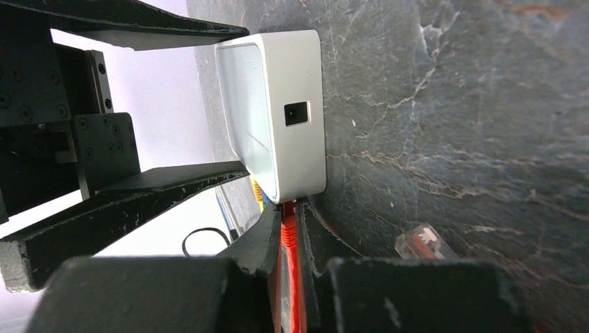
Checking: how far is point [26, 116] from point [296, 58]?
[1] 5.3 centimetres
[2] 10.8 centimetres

2

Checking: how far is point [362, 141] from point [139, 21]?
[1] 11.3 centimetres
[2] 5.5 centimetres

1

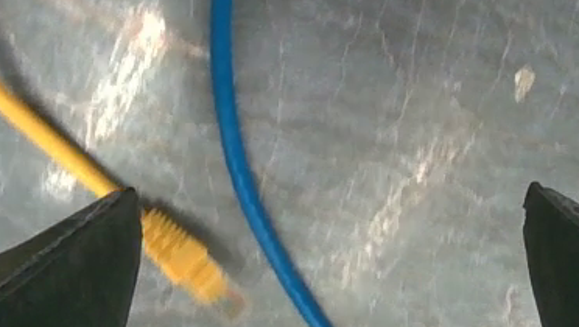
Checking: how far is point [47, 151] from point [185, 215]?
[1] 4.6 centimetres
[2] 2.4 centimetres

1

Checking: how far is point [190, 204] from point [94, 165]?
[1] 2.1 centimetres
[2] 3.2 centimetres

2

